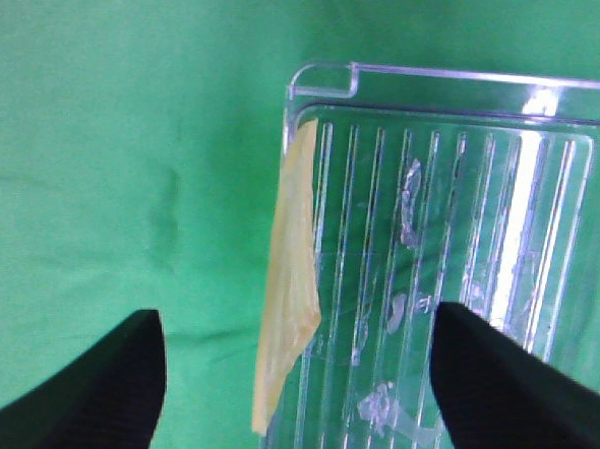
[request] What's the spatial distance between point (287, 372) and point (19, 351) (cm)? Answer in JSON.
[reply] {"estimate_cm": 13.2}
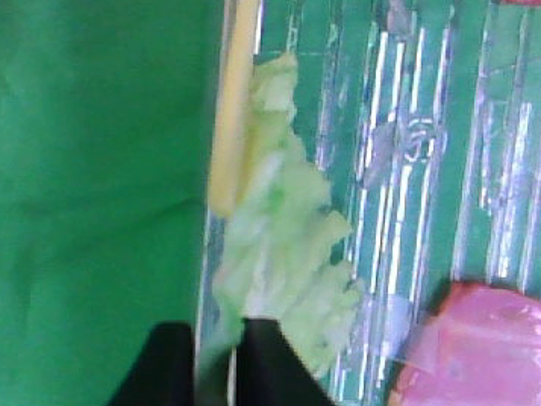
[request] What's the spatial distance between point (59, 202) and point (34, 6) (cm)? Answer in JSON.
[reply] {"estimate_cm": 4.8}
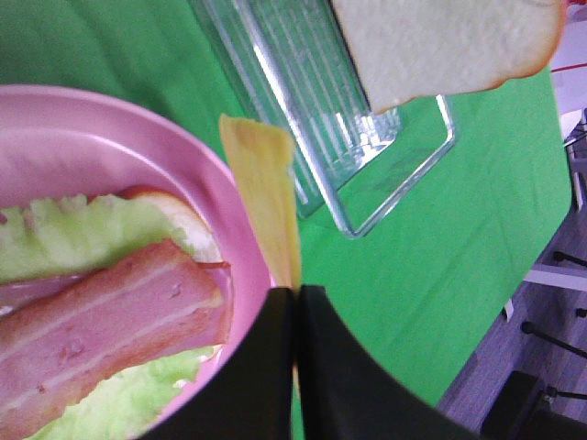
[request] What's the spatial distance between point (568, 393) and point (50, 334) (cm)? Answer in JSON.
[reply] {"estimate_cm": 291.6}
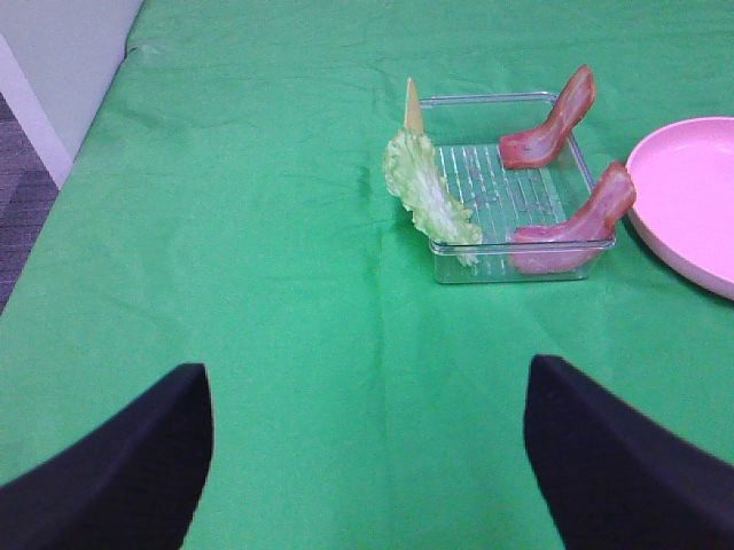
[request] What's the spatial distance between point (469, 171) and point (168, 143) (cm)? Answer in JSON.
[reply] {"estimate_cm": 30.4}
